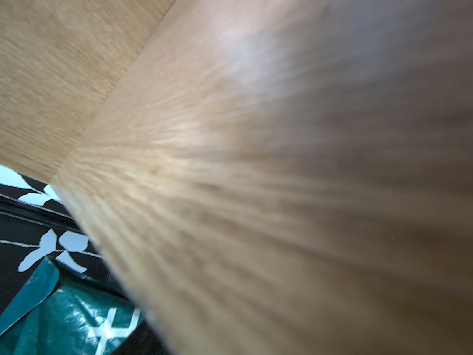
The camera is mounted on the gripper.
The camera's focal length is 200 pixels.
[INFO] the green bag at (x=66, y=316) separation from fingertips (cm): 14.3
